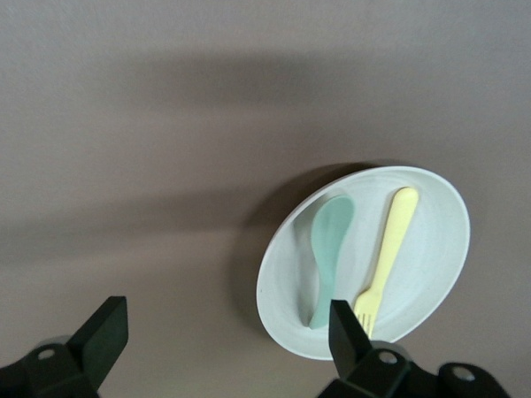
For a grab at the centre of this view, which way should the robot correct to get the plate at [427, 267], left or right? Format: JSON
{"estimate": "right"}
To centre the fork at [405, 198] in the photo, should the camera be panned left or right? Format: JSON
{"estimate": "right"}
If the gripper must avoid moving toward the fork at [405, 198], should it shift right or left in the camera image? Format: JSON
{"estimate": "left"}
